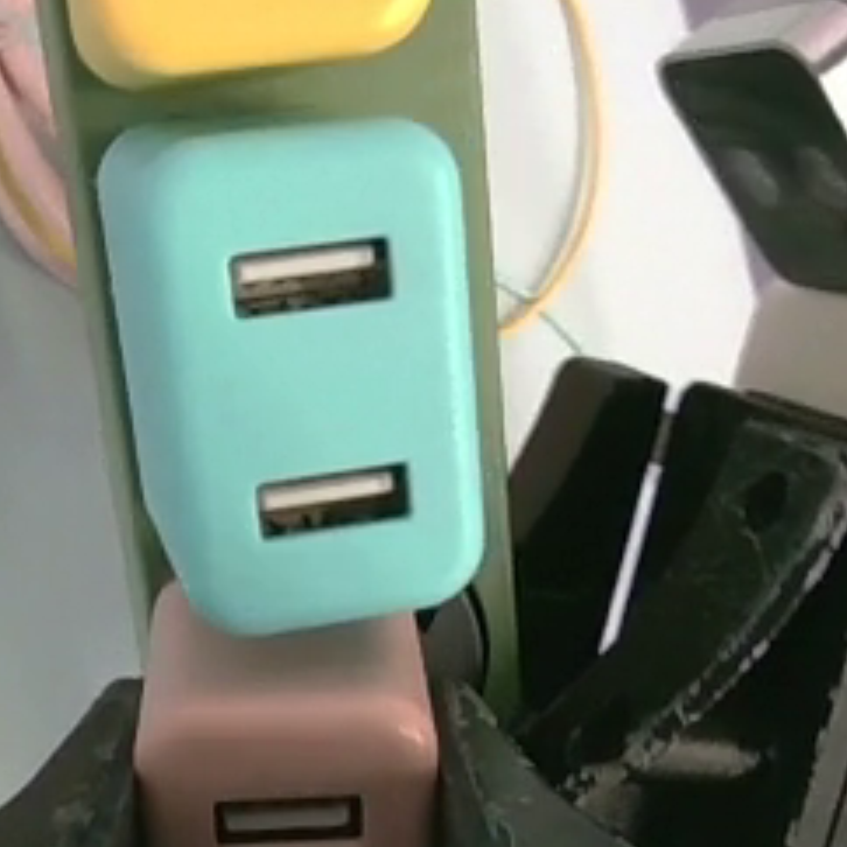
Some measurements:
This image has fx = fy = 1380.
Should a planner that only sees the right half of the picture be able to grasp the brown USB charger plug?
no
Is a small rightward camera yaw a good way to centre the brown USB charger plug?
no
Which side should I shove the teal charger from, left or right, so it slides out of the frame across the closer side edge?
right
